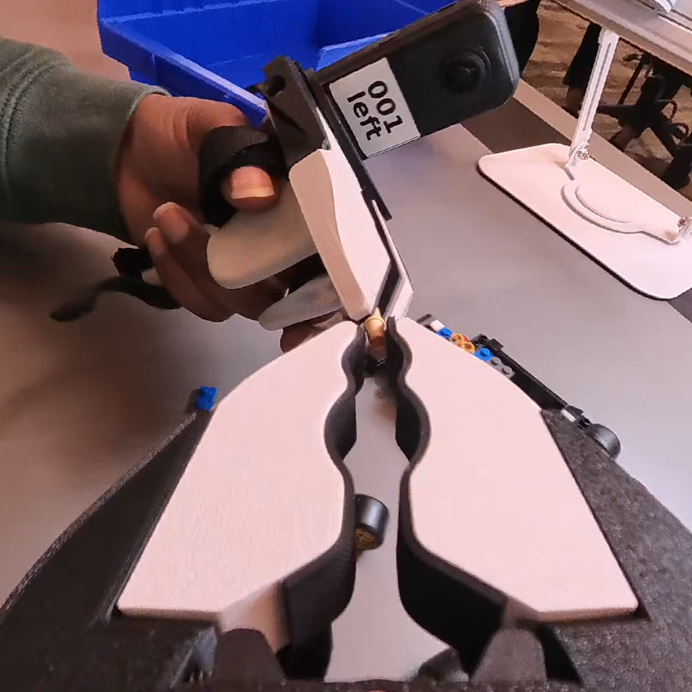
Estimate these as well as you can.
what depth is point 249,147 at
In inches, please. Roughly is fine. 7 inches
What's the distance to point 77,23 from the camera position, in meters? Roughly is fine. 0.55 meters
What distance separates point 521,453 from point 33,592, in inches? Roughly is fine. 3 inches
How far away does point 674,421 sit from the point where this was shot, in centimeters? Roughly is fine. 32 centimeters
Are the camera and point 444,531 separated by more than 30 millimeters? Yes
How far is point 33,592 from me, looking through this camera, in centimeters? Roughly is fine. 7 centimeters
